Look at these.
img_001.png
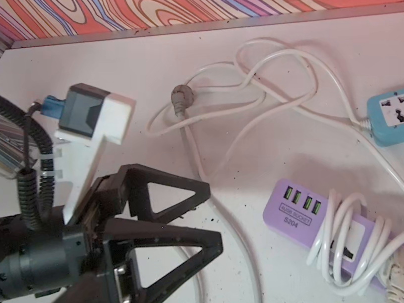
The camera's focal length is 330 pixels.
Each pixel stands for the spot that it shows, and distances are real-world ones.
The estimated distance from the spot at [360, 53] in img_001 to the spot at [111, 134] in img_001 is 0.36 metres.
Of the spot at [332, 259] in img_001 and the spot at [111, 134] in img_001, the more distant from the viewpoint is the spot at [332, 259] in img_001.
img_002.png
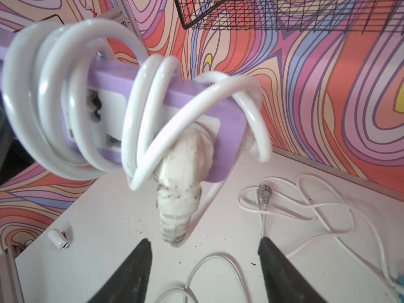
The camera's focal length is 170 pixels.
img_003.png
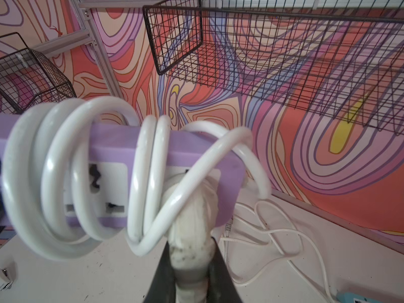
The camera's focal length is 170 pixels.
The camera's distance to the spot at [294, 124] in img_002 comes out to 0.48 metres.
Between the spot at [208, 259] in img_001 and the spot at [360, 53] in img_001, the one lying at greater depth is the spot at [360, 53] in img_001.
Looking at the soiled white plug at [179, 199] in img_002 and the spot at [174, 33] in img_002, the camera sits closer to the soiled white plug at [179, 199] in img_002.
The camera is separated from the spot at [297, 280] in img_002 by 0.06 metres.
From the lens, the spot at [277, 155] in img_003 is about 0.51 metres away.
